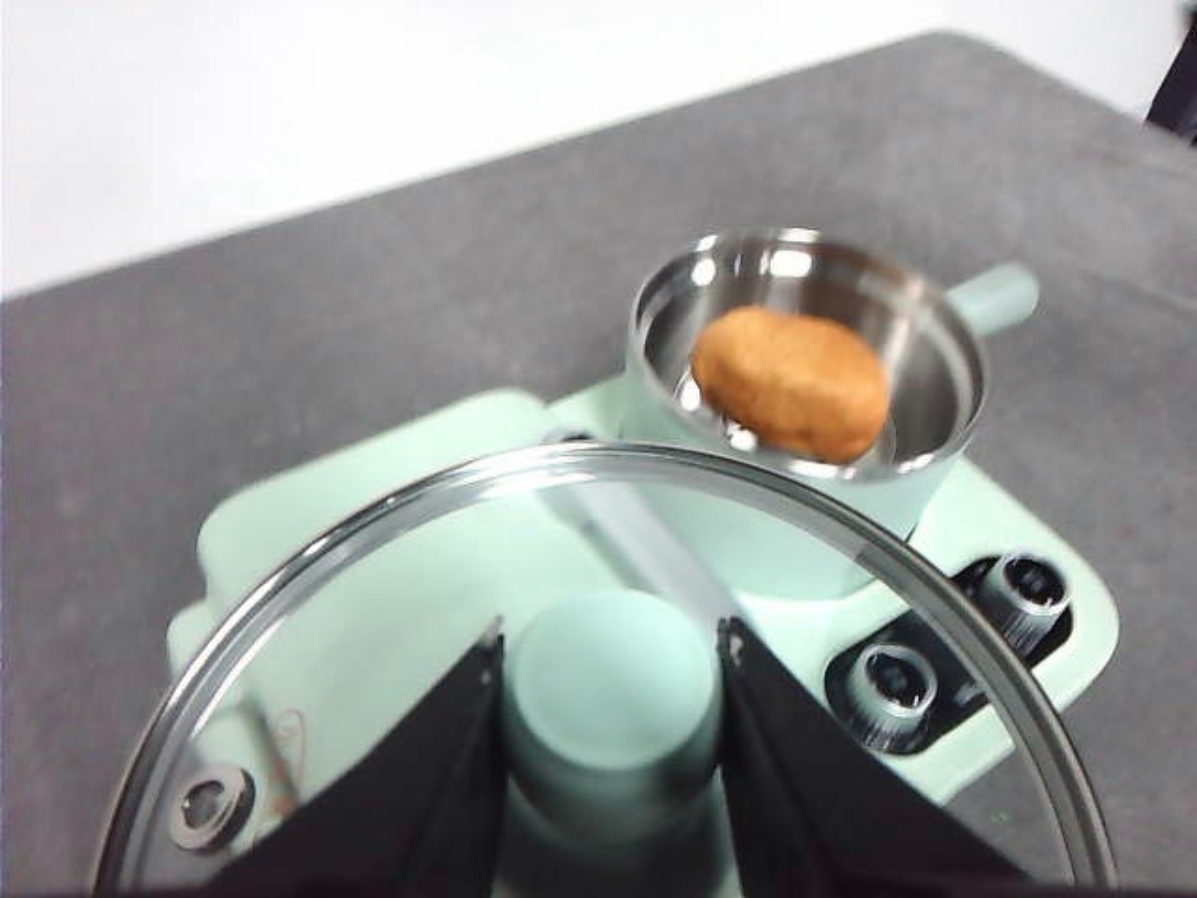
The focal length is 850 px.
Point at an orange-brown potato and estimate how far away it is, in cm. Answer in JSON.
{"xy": [790, 384], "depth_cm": 36.8}
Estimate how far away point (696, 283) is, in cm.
41.1
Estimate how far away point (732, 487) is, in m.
0.177
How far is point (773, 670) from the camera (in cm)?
10.3
